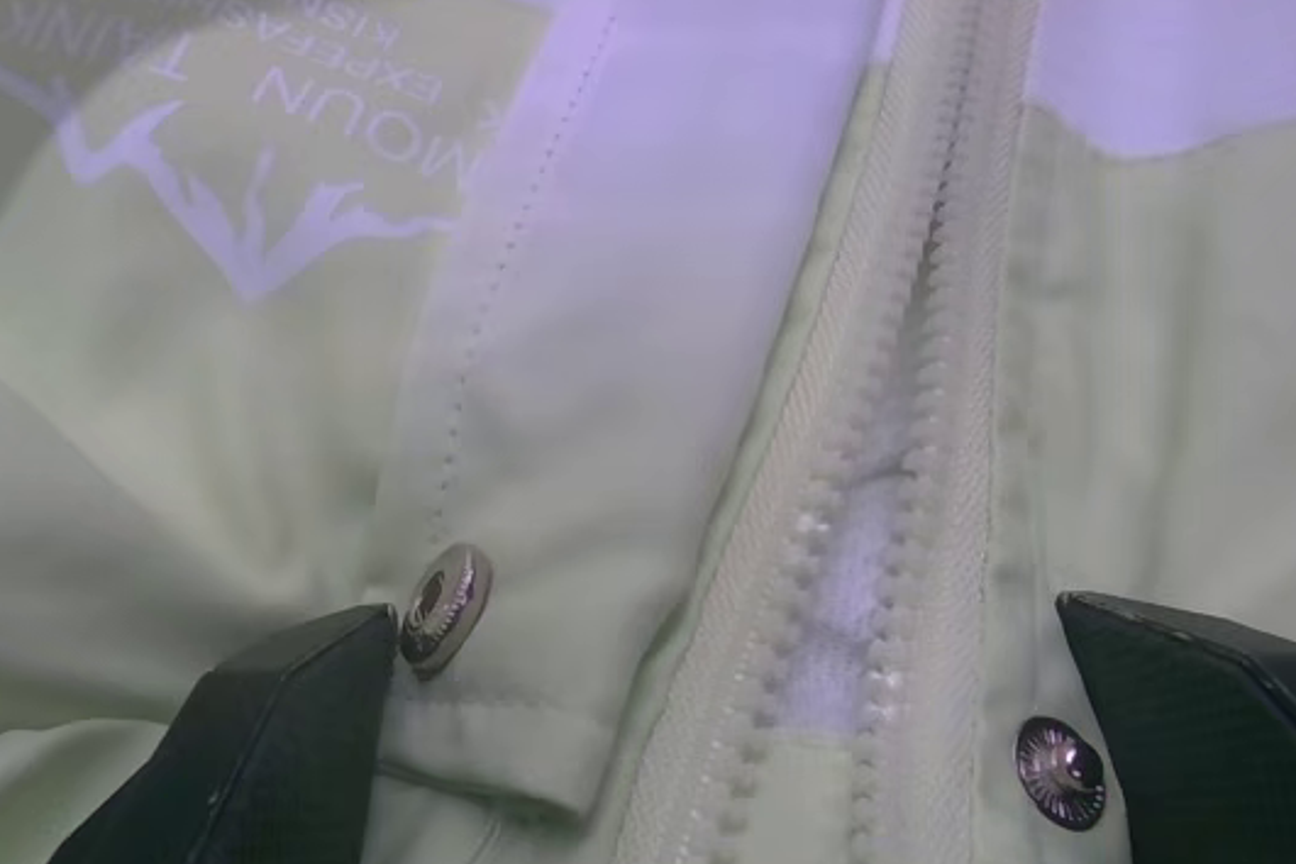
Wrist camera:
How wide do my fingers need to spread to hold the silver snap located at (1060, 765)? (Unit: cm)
1.1 cm.

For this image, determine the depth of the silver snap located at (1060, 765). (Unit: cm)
8.9 cm.

